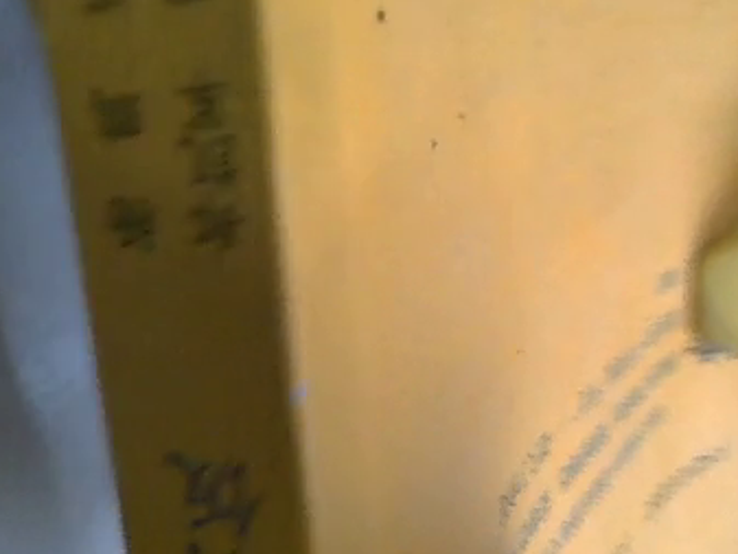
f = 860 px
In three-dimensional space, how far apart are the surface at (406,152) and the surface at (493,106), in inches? About 0.6 inches.
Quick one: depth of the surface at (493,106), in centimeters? About 7.4 centimeters.
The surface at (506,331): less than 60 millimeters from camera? Nope.
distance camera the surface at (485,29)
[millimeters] About 72 millimeters.
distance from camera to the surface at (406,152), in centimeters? About 6.1 centimeters.
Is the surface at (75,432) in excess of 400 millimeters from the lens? Nope.
